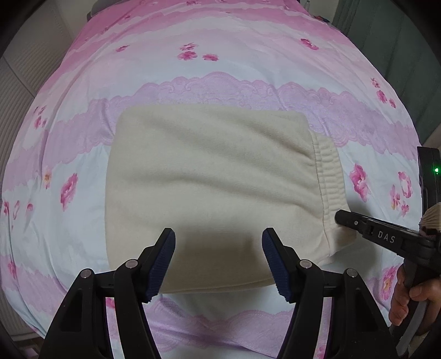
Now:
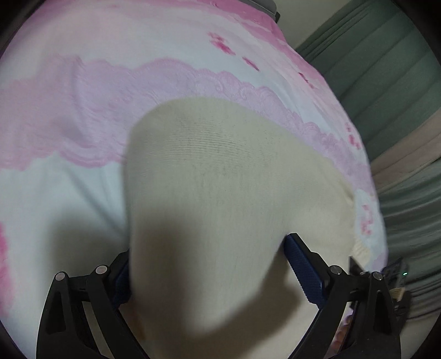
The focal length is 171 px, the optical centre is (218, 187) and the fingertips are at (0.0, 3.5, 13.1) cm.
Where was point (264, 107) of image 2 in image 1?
[207, 89]
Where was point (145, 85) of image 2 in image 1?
[134, 103]
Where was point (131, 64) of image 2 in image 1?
[131, 93]
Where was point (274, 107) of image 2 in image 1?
[220, 85]
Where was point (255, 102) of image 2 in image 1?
[199, 88]
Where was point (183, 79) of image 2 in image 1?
[152, 94]
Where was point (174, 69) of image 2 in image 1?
[148, 89]
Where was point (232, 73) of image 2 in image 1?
[182, 75]
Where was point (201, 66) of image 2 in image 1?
[162, 80]
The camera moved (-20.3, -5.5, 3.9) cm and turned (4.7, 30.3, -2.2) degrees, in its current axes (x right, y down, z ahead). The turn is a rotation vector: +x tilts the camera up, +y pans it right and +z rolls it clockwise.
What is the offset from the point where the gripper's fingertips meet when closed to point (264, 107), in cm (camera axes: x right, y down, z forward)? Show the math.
In image 1: (207, 89)
Lens distortion: large, but it mostly cancels out here
Corrected for the turn = (207, 89) rotated by (-4.7, -30.3, 2.2) degrees = (111, 88)
Parallax in x = 111 - 264 = -153 px
Pixels from centre = 111 - 218 = -107 px
Depth = (focal length · move right - pixels from centre · move ahead) / parallax = (171 · (-20.3) - (-107) · 3.9) / (-153) = (-3471.3 - (-417.3)) / (-153) = -3054 / (-153) = 20.0 cm
Right of the camera ≈ 5.9 cm
Down from the camera ≈ -10.5 cm
Offset = (right, down, depth) - fingertips = (5.9, -10.5, 20.0) - (0.0, 3.5, 13.1) = (5.9, -14.0, 6.9) cm
Between the fingers? no
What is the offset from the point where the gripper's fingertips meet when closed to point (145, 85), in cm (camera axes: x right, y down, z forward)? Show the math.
In image 1: (134, 103)
Lens distortion: too large to triangulate
Depth ≈ 12.3 cm
Right of the camera ≈ -6.7 cm
Down from the camera ≈ -9.2 cm
Offset = (right, down, depth) - fingertips = (-6.7, -9.2, 12.3) - (0.0, 3.5, 13.1) = (-6.7, -12.7, -0.8) cm
Between the fingers? no
